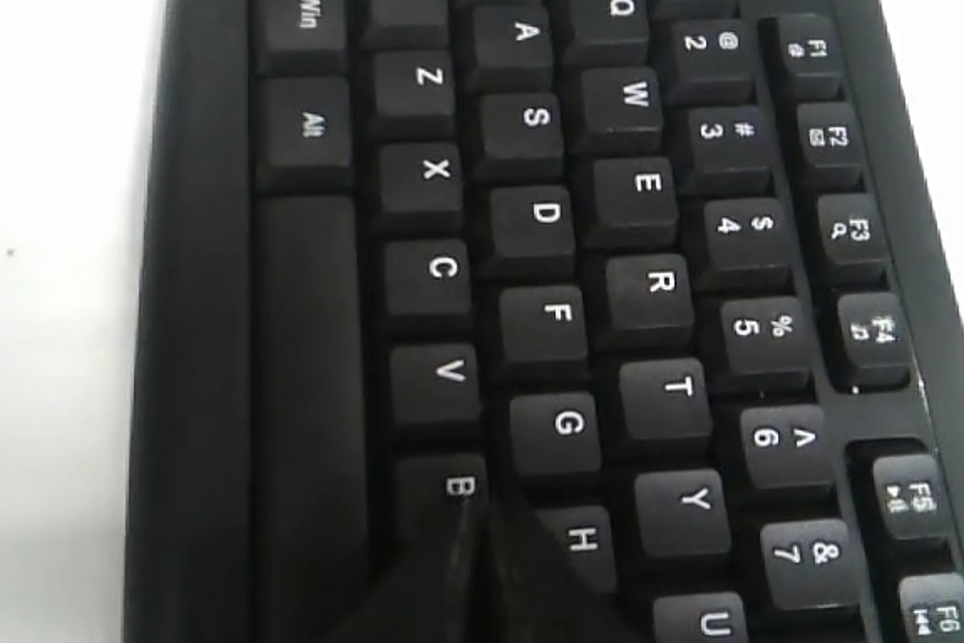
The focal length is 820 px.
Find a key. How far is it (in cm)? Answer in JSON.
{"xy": [305, 113], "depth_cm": 15.0}
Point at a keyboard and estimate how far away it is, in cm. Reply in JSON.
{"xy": [598, 260], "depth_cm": 14.6}
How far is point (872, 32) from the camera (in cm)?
16.5
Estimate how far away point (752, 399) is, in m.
0.14
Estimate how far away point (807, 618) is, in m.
0.13
